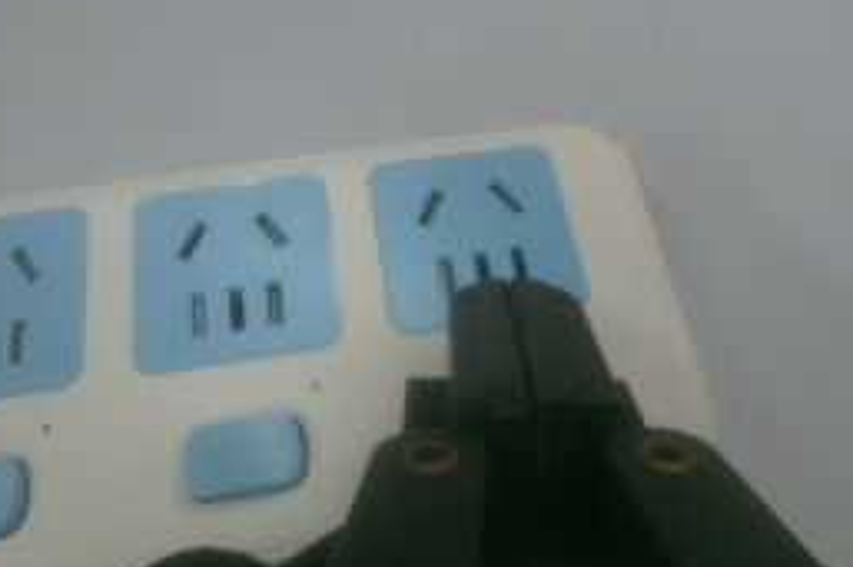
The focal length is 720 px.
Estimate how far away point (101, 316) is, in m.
0.12
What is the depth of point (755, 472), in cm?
14.3
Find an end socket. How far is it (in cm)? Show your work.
Location: (479, 233)
Opposite edges: (378, 252), (568, 221)
Apparent size = √((568 − 378)² + (252 − 221)²) = 193 px
Physical size ≈ 3.5 cm
Distance = focal length × physical size / apparent size = 720 × 3.5 / 193 = 13.1 cm
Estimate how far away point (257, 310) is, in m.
0.12
